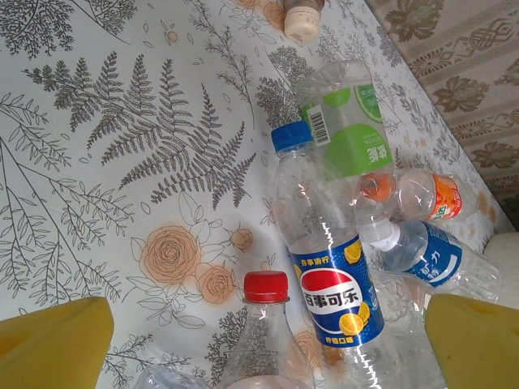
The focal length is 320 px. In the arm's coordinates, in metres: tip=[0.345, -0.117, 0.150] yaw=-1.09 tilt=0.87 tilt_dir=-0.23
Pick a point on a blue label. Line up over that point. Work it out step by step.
Blue label: pixel (339, 293)
Going straight down, the gripper lands at: (138, 278)
Gap right in the picture ≈ 0.126 m
Gap up in the picture ≈ -0.016 m
Picture right, in the arm's axes = (cos(yaw), sin(yaw)) = (cos(-1.09), sin(-1.09)) = (0.462, -0.887)
Picture up, in the arm's axes = (-sin(yaw), cos(yaw)) = (0.887, 0.462)
Move = gap right * picture right + gap up * picture up = 0.126 * (0.462, -0.887) + (-0.016) * (0.887, 0.462) = (0.044, -0.119) m
New position = tip + move = (0.345, -0.117) + (0.044, -0.119) = (0.389, -0.236) m
Distance to move = sqrt(0.044^2 + (-0.119)^2) = 0.127 m
Lined up before moving (within 0.02 m)? 0.127 >= 0.02, so no
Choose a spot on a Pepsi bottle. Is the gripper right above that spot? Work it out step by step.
Pepsi bottle: pixel (310, 198)
Going straight down, the gripper lands at: (138, 278)
Gap right in the picture ≈ 0.104 m
Gap up in the picture ≈ 0.053 m
Picture right, in the arm's axes = (cos(yaw), sin(yaw)) = (cos(-1.09), sin(-1.09)) = (0.462, -0.887)
Picture up, in the arm's axes = (-sin(yaw), cos(yaw)) = (0.887, 0.462)
Move = gap right * picture right + gap up * picture up = 0.104 * (0.462, -0.887) + 0.053 * (0.887, 0.462) = (0.095, -0.068) m
New position = tip + move = (0.345, -0.117) + (0.095, -0.068) = (0.440, -0.185) m
Distance to move = sqrt(0.095^2 + (-0.068)^2) = 0.117 m
Lined up (within 0.02 m)? 0.117 >= 0.02, so no
